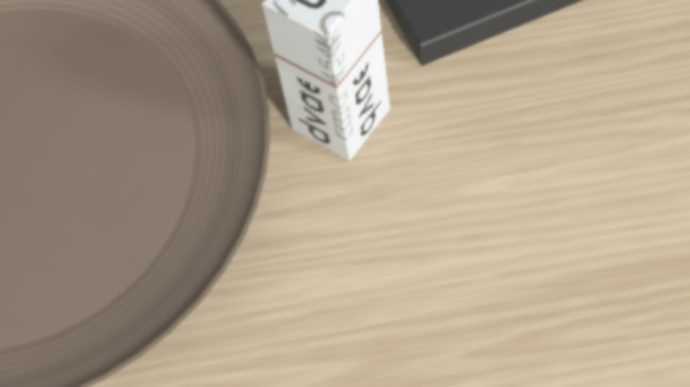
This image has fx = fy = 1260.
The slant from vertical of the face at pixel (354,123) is 0°.
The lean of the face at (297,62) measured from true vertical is 0°.
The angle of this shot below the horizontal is 60°.
